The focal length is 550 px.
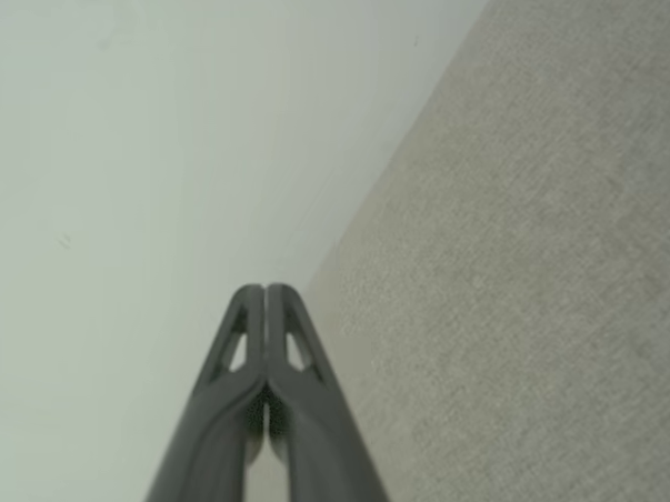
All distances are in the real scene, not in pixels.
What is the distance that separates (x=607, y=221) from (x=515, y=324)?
52mm

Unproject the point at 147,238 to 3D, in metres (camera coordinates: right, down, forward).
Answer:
(-0.236, -0.017, 0.656)

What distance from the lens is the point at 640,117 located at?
21.2 cm

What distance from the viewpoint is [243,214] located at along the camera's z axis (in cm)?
64.7

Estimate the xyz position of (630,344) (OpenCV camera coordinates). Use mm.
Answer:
(92, 30, 182)

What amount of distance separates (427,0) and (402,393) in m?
0.403

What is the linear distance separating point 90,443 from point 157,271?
1.360 ft

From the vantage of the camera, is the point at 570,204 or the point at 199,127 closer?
the point at 570,204

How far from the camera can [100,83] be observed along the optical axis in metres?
0.549

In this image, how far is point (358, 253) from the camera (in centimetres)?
41.4

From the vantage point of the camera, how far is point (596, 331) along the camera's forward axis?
0.195 meters

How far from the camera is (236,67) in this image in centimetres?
55.2

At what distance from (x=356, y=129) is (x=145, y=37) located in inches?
9.36

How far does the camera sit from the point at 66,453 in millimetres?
895

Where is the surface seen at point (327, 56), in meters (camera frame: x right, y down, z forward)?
(-0.010, -0.197, 0.555)

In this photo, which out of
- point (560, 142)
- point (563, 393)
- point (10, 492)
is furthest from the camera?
point (10, 492)

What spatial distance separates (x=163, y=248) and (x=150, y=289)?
7.2cm

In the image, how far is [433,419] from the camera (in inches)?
10.01

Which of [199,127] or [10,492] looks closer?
[199,127]

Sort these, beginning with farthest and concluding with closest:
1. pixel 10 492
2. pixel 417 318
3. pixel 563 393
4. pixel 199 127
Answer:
pixel 10 492 → pixel 199 127 → pixel 417 318 → pixel 563 393

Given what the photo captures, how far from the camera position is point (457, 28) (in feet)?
1.804

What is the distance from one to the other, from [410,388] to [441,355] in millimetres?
27

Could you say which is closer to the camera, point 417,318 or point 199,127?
point 417,318
